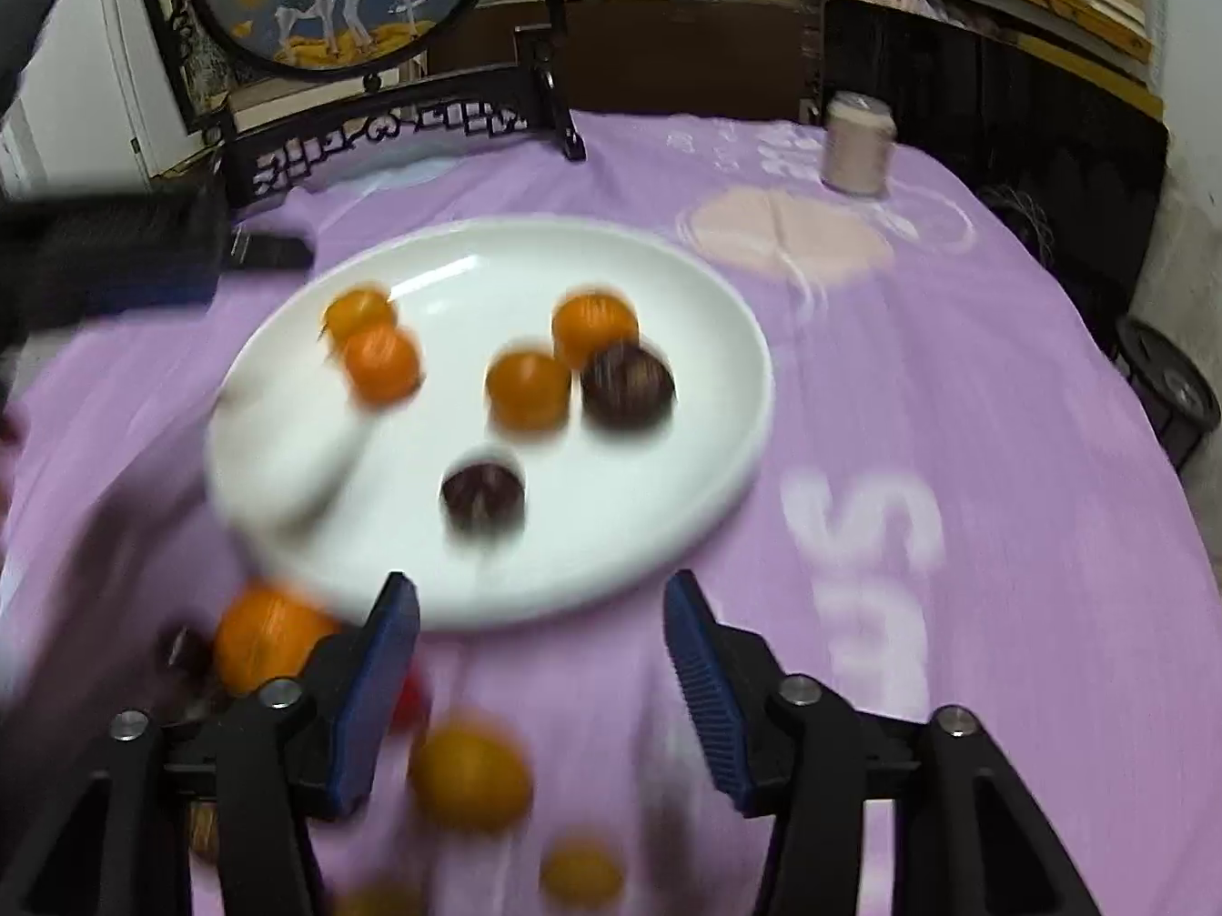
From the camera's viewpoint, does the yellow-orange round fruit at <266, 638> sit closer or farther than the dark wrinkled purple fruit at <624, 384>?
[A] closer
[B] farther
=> A
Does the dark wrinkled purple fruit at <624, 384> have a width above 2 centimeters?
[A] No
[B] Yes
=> B
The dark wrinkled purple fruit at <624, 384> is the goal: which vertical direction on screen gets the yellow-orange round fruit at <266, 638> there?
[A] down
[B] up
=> B
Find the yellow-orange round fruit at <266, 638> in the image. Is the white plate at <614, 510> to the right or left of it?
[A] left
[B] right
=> B
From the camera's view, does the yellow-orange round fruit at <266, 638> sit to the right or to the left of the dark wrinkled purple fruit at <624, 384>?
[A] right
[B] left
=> B
